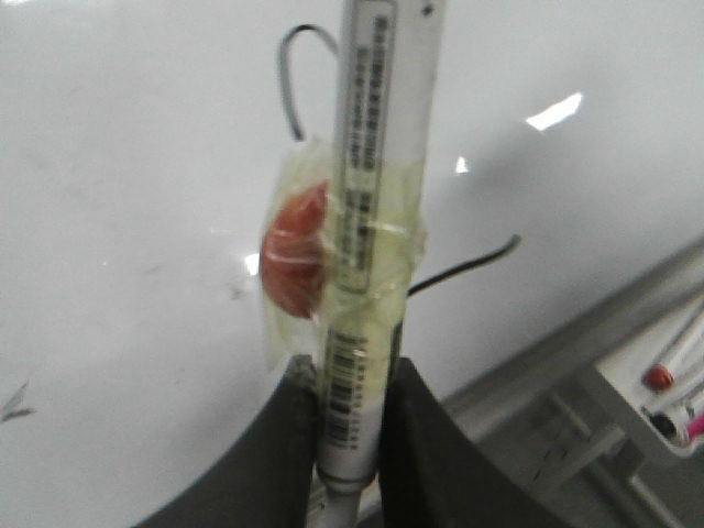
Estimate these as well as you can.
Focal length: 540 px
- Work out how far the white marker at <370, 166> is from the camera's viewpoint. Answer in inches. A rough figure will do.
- 3 in
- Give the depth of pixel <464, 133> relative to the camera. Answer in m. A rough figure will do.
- 0.21 m
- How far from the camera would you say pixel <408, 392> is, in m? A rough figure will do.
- 0.10 m
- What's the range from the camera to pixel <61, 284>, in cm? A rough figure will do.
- 15 cm
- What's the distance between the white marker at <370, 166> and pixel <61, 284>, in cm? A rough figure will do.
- 12 cm
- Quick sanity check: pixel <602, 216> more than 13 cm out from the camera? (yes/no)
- Yes
